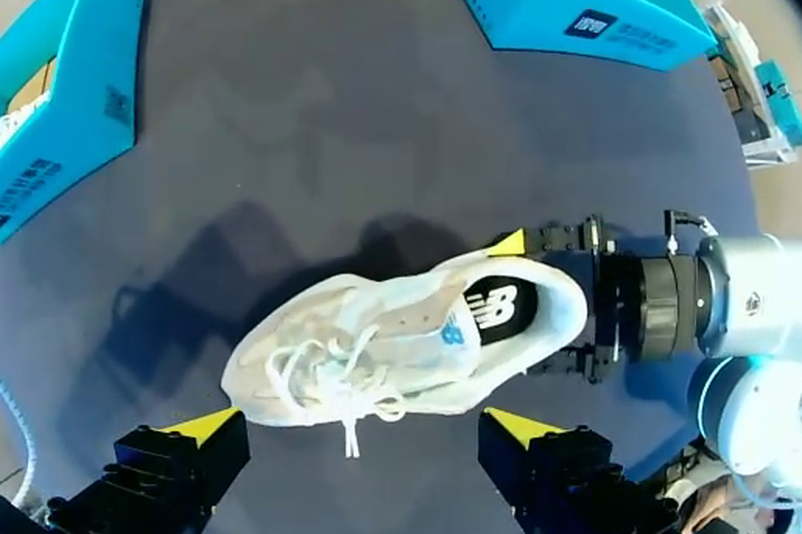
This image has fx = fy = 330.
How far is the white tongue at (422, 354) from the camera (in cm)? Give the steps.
True size ~ 6.6 cm
Edges: (387, 371), (478, 329)
Size in the image = sqrt((478 - 387)**2 + (371 - 329)**2) = 100 px
Distance = focal length * true size / size in the image = 330 * 6.6 / 100 = 21.8 cm
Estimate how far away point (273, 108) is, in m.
0.277
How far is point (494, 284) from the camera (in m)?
0.256
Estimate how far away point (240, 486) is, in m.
0.312
